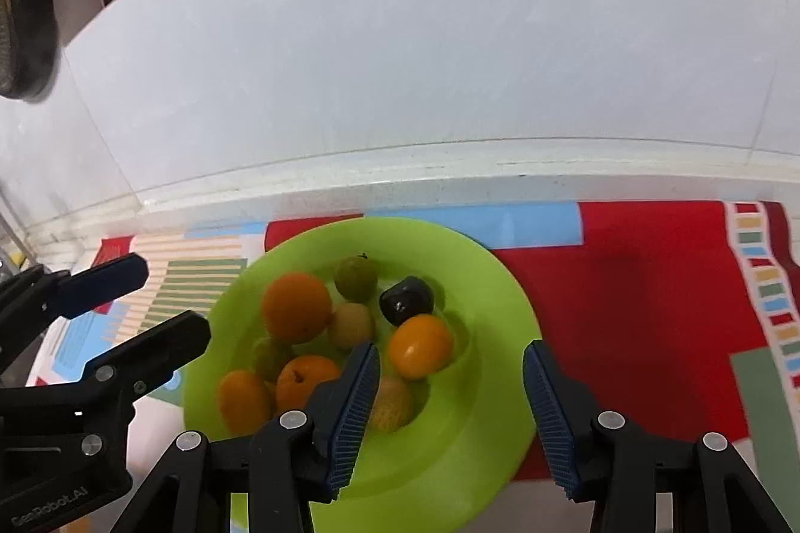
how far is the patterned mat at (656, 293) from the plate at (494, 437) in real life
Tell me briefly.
Approximately 5.3 in.

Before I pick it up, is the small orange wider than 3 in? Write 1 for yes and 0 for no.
0

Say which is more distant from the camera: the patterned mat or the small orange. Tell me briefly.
The patterned mat is deeper.

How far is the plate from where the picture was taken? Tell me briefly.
I'd say 6.0 in.

